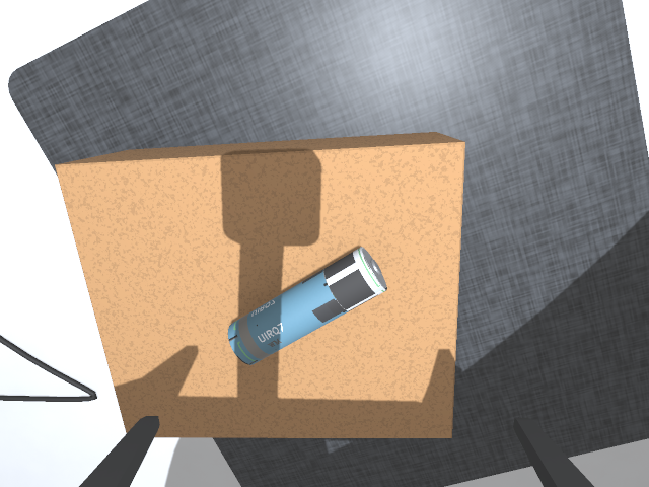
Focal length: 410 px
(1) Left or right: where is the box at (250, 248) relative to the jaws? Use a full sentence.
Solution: To center on the box at (250, 248), the arm must translate left.
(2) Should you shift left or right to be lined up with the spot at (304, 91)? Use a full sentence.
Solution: Compared with the jaws, the spot at (304, 91) is off to the left.
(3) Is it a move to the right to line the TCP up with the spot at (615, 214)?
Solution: yes
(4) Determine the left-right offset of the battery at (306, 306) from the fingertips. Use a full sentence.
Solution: The left-right offset of the battery at (306, 306) with respect to the end effector is 11 millimeters to the left.
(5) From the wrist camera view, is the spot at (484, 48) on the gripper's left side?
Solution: no
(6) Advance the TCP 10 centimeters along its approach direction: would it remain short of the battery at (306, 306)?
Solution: no
